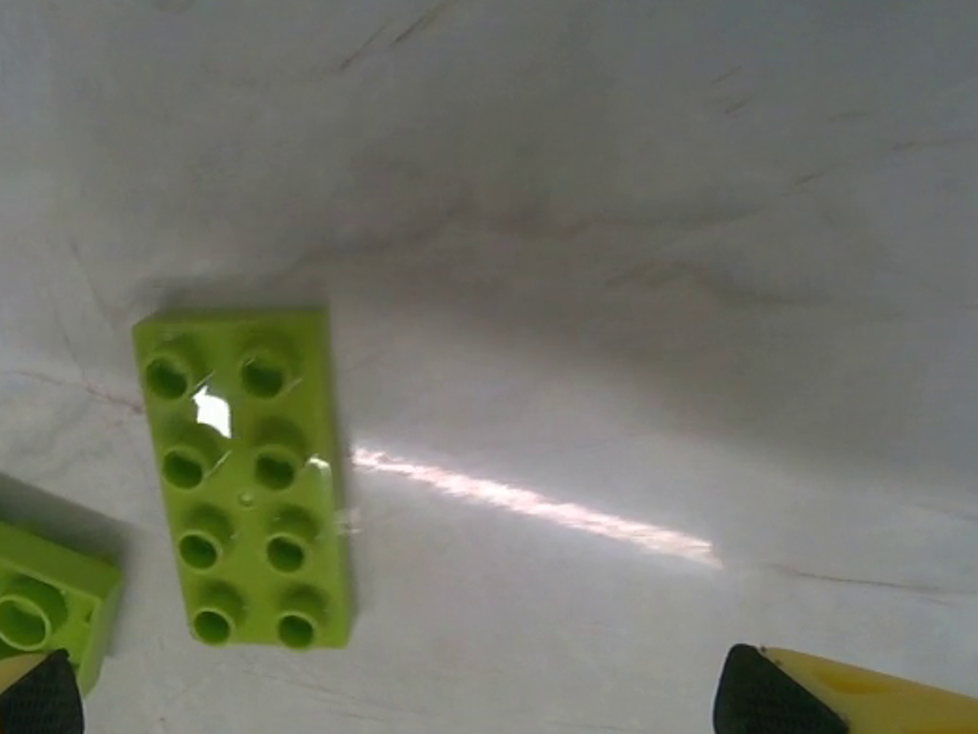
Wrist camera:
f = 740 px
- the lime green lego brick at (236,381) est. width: 30 mm
